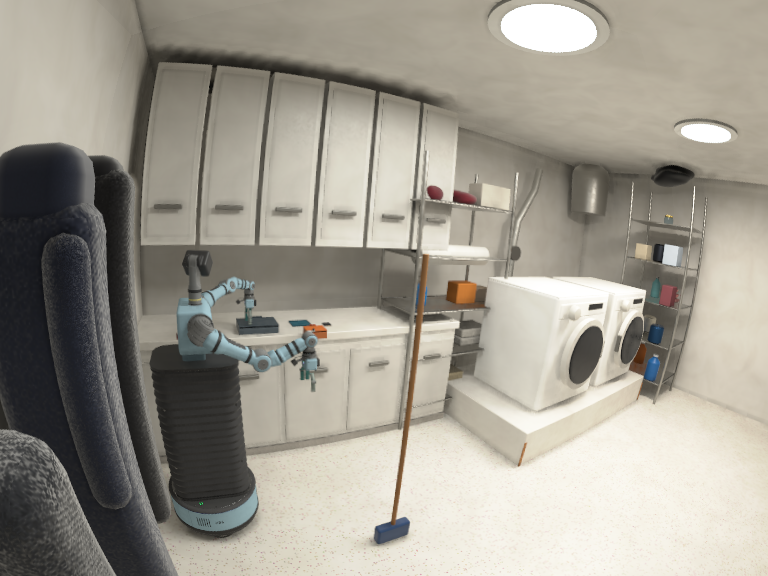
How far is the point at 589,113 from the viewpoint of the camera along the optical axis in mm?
2460

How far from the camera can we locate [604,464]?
238.6 cm

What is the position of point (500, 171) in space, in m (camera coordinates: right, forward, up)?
(1.346, 4.036, 1.346)

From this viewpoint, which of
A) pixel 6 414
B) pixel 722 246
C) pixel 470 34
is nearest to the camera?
pixel 6 414

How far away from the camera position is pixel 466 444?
274.4 centimetres

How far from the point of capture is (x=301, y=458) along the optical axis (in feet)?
7.91

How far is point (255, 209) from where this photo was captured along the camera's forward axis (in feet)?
7.31

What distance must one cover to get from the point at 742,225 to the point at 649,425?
262.9 centimetres

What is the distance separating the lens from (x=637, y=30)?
3.766 feet

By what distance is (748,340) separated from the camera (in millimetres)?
2869

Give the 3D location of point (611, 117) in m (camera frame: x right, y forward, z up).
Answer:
(1.833, 2.409, 1.374)

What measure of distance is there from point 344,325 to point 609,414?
2.77m

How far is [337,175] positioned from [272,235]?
0.59 metres

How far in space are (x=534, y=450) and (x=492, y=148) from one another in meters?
3.15

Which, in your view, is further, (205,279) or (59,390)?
(205,279)

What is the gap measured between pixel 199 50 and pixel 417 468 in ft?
10.42

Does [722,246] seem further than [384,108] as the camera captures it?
Yes

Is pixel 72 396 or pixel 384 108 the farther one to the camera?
pixel 384 108

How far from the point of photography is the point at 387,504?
2.03 meters

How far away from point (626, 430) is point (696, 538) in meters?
1.50

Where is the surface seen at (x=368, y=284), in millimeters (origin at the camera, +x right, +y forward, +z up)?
(-146, 3531, 33)

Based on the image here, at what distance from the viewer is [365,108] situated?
240.9cm

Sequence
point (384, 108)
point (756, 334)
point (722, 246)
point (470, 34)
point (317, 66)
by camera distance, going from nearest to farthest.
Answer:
1. point (470, 34)
2. point (317, 66)
3. point (384, 108)
4. point (756, 334)
5. point (722, 246)
